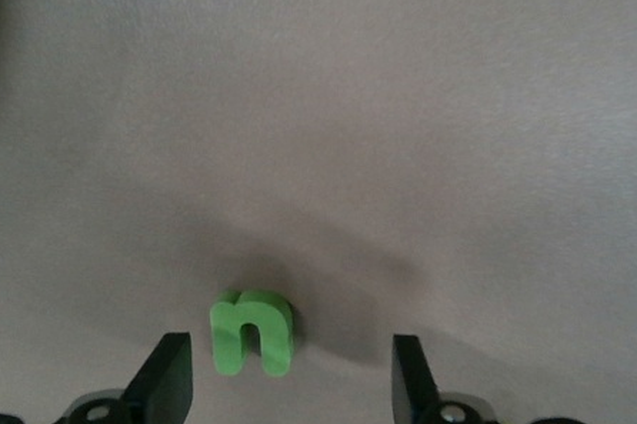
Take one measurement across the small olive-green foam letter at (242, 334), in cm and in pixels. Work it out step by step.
Real size ≈ 2.4 cm
Edges: (212, 334), (293, 334)
Size in pixels = 293 - 212 = 81 px
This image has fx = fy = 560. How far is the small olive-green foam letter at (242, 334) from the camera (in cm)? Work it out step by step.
Distance = focal length * real size / size in pixels = 560 * 2.4 / 81 = 16.6 cm
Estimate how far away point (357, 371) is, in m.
0.169
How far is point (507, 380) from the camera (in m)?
0.166
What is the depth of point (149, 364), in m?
0.138
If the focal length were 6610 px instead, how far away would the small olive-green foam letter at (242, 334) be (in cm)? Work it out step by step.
Distance = focal length * real size / size in pixels = 6610 * 2.4 / 81 = 195.9 cm
